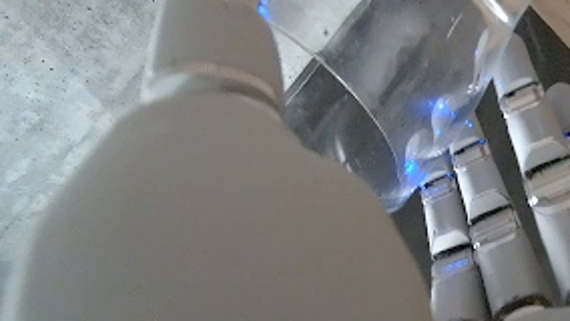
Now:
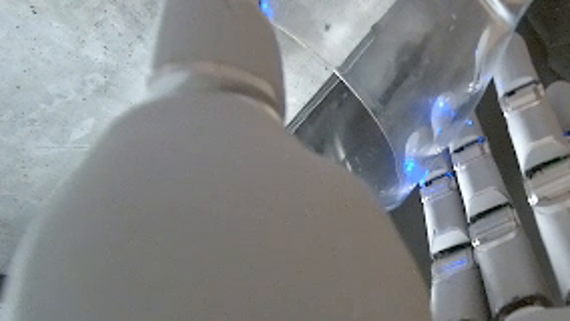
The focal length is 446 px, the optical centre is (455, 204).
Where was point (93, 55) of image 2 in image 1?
[23, 92]
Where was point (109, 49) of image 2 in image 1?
[41, 85]
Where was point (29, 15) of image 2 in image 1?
out of view
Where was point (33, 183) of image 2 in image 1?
out of view
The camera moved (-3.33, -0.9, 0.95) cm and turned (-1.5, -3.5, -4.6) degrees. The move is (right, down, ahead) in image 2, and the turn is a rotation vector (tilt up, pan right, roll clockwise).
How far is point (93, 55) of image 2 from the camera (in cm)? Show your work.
In image 1: (23, 92)
Lens distortion: small, but non-square pixels can throw off triangulation
Estimated depth ~ 88.0 cm
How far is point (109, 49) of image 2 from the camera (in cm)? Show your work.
In image 1: (41, 85)
Lens distortion: small, but non-square pixels can throw off triangulation
Estimated depth ~ 88.1 cm
